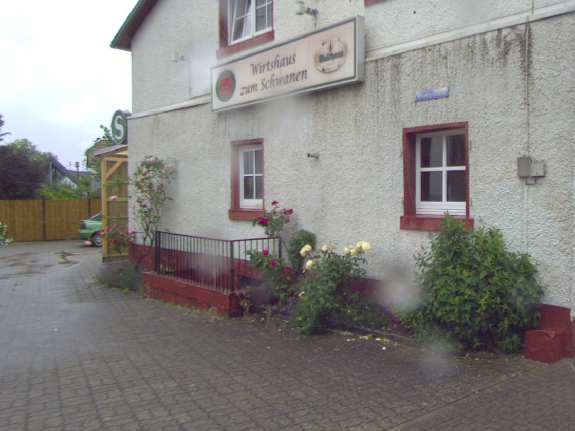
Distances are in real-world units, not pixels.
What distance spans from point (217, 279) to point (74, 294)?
2.99 meters

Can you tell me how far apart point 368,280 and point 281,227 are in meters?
1.90

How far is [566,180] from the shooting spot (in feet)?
15.3

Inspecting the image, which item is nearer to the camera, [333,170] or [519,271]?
[519,271]

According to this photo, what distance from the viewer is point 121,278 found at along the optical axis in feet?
34.7

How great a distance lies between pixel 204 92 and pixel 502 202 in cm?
635

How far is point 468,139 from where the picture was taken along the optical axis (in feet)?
17.6

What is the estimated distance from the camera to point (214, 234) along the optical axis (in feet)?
31.4

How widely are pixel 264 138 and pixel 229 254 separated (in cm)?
215

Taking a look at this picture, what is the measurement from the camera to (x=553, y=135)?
15.5 ft

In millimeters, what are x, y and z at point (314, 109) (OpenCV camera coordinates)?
(400, -1468, 7279)

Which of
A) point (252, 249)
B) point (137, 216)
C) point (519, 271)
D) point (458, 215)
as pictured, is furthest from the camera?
point (137, 216)

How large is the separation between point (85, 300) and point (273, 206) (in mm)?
4075

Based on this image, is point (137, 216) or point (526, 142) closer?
point (526, 142)

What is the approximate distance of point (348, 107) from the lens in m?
6.74

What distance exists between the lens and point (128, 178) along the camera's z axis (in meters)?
10.0

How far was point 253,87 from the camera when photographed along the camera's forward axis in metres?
8.19

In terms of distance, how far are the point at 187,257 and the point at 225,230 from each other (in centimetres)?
133

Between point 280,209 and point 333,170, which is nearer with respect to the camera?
point 333,170

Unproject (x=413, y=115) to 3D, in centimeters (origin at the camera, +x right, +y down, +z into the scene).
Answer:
(151, -115, 596)

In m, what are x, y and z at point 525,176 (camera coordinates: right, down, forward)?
(2.42, -0.37, 4.97)

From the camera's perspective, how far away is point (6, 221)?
78.8ft

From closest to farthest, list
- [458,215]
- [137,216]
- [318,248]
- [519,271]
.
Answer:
[519,271] → [458,215] → [318,248] → [137,216]
